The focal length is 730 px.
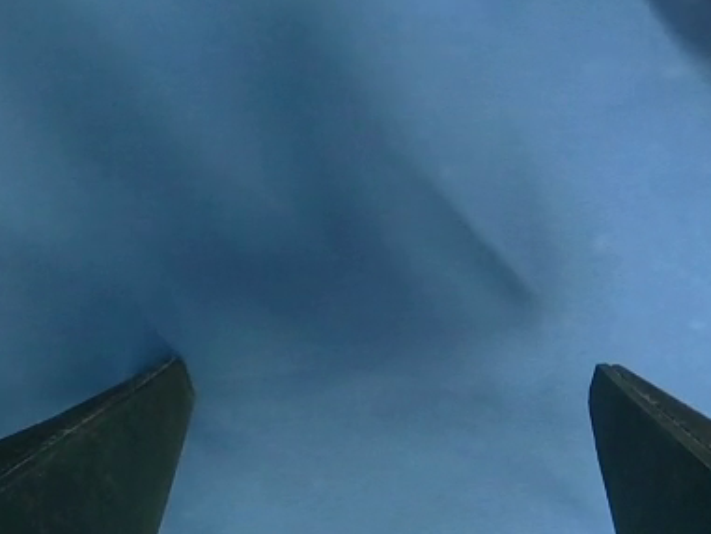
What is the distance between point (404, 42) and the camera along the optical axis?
138 millimetres

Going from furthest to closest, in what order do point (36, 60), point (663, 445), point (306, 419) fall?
point (306, 419) → point (36, 60) → point (663, 445)

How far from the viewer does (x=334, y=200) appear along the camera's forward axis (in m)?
0.14

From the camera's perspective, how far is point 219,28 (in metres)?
0.13

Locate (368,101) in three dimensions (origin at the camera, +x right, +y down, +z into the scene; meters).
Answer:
(0.003, -0.031, 0.140)

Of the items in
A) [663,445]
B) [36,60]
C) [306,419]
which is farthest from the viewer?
[306,419]

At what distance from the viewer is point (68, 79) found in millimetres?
132

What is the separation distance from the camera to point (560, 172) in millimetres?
150

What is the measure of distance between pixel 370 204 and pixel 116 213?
48mm

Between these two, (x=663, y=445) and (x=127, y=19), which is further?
(x=127, y=19)

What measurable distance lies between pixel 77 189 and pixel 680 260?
0.13 meters

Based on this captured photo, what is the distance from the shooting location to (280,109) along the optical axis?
0.454 feet

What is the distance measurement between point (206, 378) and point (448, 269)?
0.179ft

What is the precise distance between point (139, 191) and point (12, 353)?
0.04 metres

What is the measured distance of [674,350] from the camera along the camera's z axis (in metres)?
0.17

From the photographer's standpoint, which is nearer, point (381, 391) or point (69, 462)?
point (69, 462)

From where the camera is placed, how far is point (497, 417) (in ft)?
0.54

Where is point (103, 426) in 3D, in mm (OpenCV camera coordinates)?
(-39, 25, 116)

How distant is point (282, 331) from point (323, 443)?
28 mm

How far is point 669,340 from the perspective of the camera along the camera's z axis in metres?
0.17

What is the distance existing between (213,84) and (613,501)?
106mm

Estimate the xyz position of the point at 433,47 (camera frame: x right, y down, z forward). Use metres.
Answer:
(0.015, -0.042, 0.139)

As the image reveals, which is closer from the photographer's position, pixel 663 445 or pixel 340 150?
pixel 663 445
